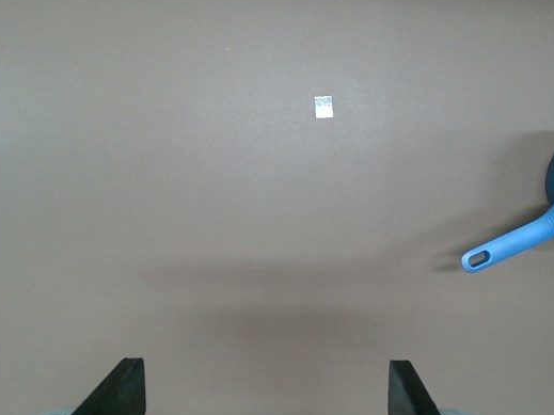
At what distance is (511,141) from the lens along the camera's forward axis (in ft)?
1.908

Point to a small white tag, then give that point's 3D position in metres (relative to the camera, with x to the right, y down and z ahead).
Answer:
(322,107), at (0.066, -0.144, 0.592)

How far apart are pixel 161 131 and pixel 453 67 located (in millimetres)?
428

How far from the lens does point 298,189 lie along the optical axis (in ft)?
1.975

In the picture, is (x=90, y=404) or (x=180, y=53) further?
(x=180, y=53)

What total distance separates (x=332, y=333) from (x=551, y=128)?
437mm

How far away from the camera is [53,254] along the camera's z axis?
2.057ft

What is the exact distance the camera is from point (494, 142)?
22.95 inches

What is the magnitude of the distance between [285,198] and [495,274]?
1.087ft

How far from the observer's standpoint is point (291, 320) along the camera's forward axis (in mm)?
616

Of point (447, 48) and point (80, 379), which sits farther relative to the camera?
point (80, 379)

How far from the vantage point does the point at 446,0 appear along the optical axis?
57.2 centimetres

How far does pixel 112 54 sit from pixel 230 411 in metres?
0.556

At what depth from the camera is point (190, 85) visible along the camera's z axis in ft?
1.965

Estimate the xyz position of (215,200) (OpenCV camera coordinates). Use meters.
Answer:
(-0.090, -0.011, 0.609)

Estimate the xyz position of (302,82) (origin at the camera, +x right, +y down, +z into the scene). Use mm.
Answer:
(37, -178, 591)

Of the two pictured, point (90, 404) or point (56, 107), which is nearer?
point (90, 404)

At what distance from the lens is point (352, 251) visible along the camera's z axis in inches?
23.79
